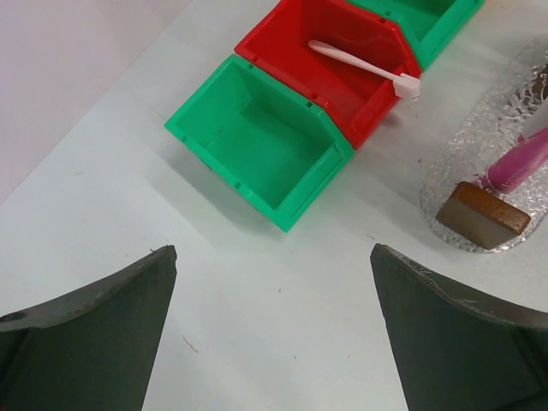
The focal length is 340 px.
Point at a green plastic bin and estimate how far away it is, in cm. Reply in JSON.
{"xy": [276, 147], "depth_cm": 43.1}
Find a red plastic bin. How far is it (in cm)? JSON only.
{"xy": [356, 98], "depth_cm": 42.3}
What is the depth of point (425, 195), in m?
0.37
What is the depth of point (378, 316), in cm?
34.9
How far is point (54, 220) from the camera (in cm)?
48.8
